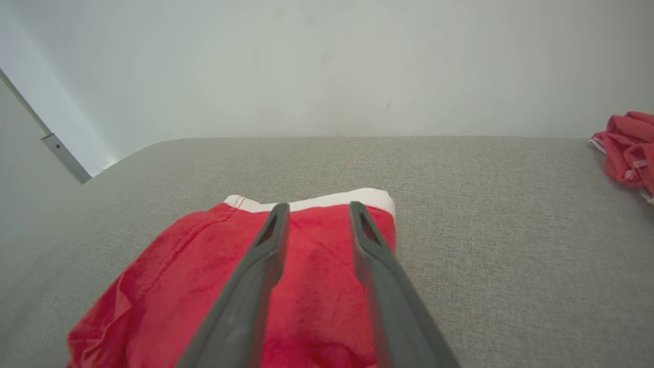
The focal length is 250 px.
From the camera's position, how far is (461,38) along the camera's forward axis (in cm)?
39.3

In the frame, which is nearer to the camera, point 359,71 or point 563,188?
point 563,188

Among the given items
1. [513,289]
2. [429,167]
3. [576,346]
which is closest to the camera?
[576,346]

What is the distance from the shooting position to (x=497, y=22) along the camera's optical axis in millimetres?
364

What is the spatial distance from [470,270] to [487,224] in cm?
5.0

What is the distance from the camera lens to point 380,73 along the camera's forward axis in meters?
0.467

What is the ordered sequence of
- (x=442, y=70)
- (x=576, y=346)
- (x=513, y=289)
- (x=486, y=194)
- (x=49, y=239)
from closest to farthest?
(x=576, y=346), (x=513, y=289), (x=486, y=194), (x=49, y=239), (x=442, y=70)

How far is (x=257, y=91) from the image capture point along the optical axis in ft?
1.914

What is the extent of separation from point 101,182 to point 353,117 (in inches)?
20.00

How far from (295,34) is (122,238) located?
17.72 inches

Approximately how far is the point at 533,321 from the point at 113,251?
38.0 cm

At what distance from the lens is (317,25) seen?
0.458m

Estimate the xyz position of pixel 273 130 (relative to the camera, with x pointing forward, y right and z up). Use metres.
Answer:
(0.629, -0.134, 0.183)

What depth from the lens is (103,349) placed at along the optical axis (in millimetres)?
130

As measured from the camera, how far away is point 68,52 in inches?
28.74

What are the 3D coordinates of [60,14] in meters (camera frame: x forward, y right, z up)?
(0.653, -0.757, 0.535)

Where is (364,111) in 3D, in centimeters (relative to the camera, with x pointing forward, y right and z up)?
(52.1, 7.7, 19.0)

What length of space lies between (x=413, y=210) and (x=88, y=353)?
0.795 ft

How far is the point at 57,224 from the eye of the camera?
363 millimetres

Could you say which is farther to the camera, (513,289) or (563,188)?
(563,188)

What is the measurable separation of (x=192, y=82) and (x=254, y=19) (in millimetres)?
252

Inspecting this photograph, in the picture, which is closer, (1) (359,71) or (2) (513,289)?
(2) (513,289)

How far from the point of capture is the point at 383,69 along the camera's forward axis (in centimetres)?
46.1
